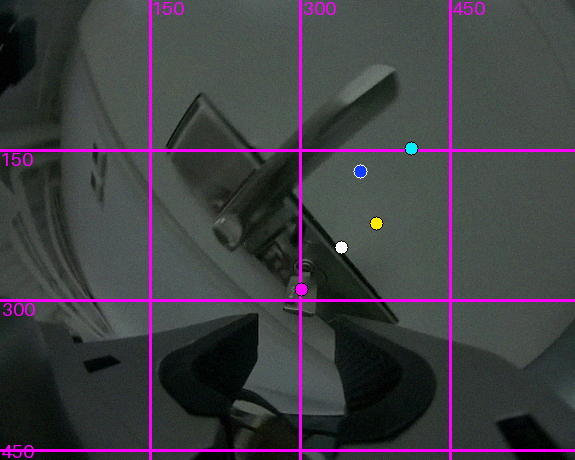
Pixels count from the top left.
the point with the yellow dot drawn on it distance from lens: 5.3 inches
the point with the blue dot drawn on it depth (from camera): 4.9 inches
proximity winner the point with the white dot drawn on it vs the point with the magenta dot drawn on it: the point with the magenta dot drawn on it
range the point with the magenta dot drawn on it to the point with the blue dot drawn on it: 4.2 inches
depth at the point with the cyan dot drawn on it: 4.2 inches
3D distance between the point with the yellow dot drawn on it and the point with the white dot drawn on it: 1.5 inches
